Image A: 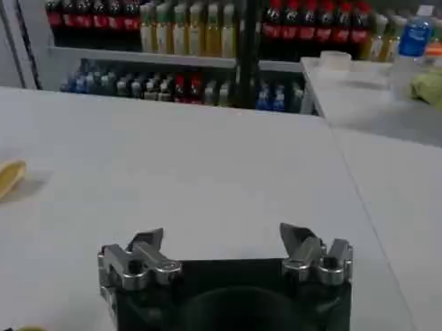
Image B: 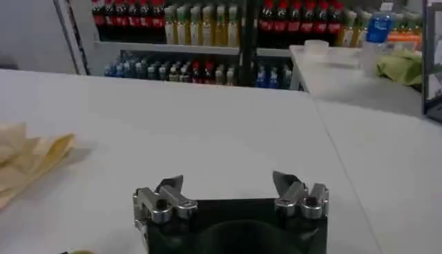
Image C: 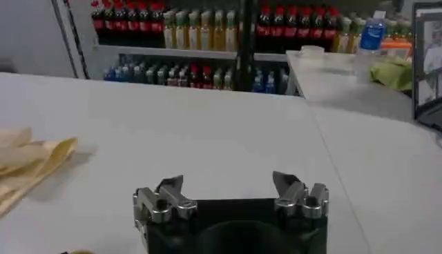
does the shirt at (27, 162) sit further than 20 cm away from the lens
Yep.
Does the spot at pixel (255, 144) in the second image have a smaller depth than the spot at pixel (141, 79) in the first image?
Yep.
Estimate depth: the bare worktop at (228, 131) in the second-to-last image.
~44.4 cm.
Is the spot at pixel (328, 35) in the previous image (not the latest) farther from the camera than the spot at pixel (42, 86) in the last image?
Yep.
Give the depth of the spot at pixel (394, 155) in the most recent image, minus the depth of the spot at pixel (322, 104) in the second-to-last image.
-14.0 cm.
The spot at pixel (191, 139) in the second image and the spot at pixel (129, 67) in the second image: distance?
~122.1 cm.
